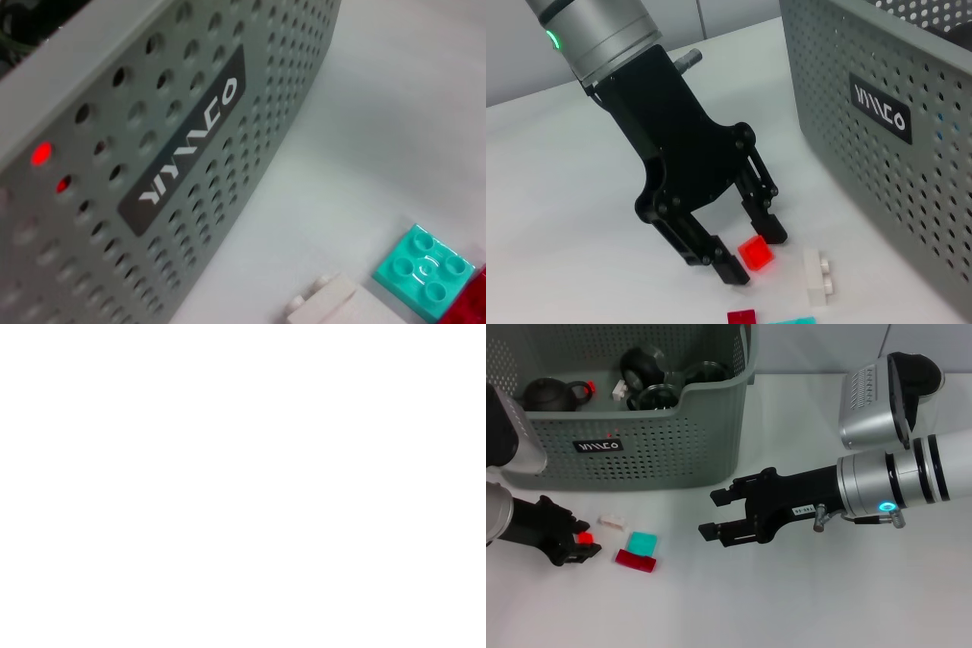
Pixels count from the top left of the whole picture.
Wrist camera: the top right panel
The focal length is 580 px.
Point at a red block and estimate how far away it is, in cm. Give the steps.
Pixel: (754, 253)
Edges: (743, 262), (767, 246)
Span in pixels = √((767 - 743)² + (262 - 246)²) = 29 px
Physical span ≈ 1.8 cm
Distance = focal length · physical span / span in pixels = 580 · 1.8 / 29 = 36.0 cm
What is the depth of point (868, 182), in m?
0.351
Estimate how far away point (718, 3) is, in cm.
70.1
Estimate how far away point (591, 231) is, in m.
0.441
